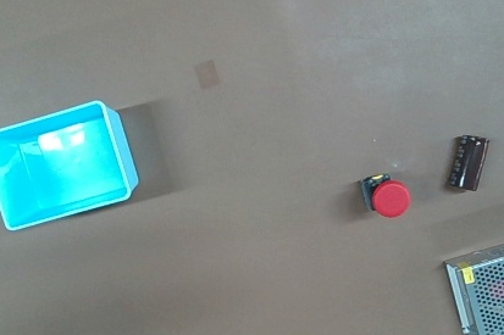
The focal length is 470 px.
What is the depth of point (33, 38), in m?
0.55
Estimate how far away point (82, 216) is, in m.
0.58
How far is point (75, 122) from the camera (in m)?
0.54
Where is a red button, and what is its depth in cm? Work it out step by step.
Location: (391, 197)
Opposite edges: (372, 199), (410, 199)
Apparent size = 410 − 372 = 38 px
True size ≈ 3.9 cm
Depth = focal length × true size / apparent size = 470 × 3.9 / 38 = 48.2 cm
